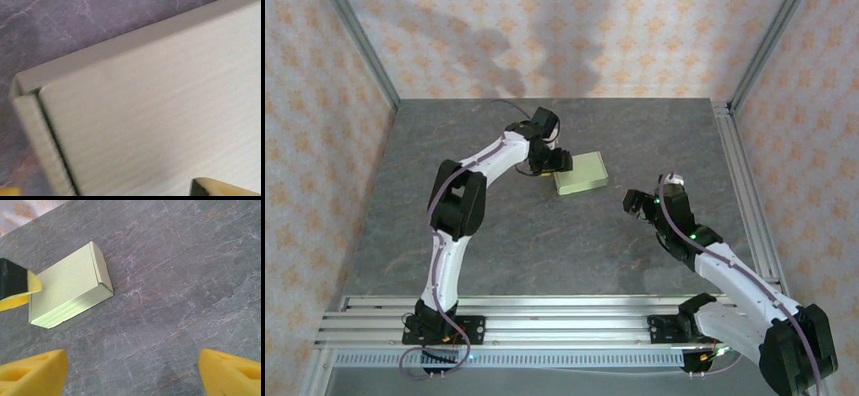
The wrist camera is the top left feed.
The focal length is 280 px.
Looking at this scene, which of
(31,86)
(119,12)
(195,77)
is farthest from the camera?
(119,12)

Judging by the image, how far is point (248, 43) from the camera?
106mm

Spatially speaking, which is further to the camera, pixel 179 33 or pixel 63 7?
pixel 63 7

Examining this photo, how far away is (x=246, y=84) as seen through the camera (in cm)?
11.0

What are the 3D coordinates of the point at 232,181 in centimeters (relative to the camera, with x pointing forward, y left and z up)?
(11.7, -4.1, -3.4)

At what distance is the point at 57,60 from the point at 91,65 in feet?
0.110

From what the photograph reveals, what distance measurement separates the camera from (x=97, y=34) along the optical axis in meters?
0.123

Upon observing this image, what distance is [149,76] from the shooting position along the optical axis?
91 mm

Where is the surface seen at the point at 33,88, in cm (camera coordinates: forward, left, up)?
(7.7, 2.8, 0.3)

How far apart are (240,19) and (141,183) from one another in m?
0.069

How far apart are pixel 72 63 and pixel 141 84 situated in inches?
0.99

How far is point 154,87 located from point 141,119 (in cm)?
1.1

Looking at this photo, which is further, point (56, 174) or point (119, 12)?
point (119, 12)

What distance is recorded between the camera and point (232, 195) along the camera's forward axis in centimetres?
8.1

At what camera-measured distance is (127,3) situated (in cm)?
12.7

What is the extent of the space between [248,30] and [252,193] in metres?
0.058

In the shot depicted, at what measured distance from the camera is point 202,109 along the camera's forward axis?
0.103 m

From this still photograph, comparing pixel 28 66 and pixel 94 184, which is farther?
pixel 28 66

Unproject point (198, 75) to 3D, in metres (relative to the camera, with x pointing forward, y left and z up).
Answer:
(0.099, -0.024, 0.008)

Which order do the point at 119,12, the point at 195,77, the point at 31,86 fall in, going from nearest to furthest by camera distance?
the point at 31,86 → the point at 195,77 → the point at 119,12

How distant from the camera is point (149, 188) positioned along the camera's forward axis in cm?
9.9

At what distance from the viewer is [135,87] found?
89mm
